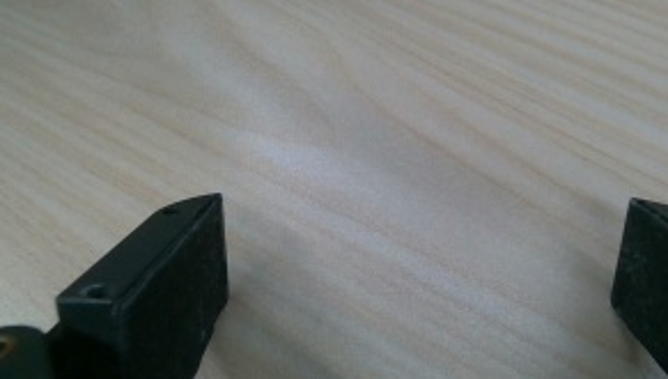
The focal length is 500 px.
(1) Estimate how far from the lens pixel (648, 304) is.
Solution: around 0.076 metres
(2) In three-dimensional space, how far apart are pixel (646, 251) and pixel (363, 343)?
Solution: around 0.053 metres
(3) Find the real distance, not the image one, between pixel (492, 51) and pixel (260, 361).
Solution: around 0.097 metres
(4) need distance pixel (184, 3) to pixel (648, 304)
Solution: around 0.138 metres
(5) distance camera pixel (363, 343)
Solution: around 0.099 metres
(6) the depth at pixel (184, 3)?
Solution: around 0.148 metres
